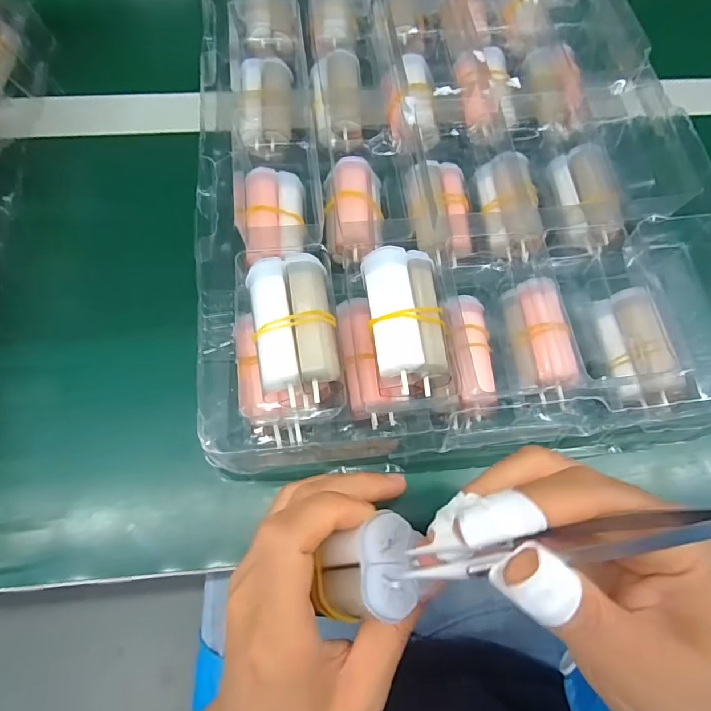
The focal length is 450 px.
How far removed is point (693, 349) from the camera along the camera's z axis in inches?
9.81

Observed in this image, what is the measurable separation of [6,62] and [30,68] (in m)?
0.015

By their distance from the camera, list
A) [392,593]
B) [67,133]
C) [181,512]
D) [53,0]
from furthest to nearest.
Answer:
[53,0]
[67,133]
[181,512]
[392,593]

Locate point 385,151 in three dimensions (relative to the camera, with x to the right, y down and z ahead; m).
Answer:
(0.019, -0.126, 0.277)

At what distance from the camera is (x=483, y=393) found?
9.25 inches

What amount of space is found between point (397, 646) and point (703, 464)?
0.199m

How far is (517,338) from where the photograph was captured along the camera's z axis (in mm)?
253

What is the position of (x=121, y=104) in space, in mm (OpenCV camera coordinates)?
(-187, -201, 362)

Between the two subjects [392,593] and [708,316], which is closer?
[392,593]

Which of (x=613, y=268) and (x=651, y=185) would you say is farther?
(x=651, y=185)

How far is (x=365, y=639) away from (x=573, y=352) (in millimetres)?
174

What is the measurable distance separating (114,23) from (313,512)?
1.311m

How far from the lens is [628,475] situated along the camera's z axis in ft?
0.816

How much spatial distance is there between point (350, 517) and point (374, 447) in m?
0.069

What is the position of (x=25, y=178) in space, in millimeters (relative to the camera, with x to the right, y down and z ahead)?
(-225, -121, 310)

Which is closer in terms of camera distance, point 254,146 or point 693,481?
point 693,481

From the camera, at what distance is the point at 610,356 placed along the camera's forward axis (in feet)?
0.836

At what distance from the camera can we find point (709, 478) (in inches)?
9.70

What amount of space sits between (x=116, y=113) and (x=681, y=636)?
0.461 m

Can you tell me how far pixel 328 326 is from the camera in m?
0.203

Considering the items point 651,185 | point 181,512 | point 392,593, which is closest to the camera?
point 392,593

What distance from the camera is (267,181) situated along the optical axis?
0.273m

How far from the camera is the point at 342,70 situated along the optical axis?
30.7 cm
